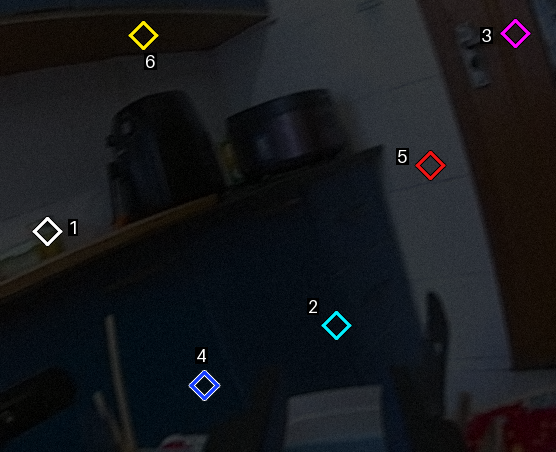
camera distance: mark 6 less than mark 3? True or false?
false

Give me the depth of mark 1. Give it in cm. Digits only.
107.8

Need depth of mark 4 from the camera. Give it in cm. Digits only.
83.8

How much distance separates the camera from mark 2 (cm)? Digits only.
116.5

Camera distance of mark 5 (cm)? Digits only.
133.8

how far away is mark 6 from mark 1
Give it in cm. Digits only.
62.7

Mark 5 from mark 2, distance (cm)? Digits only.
55.3

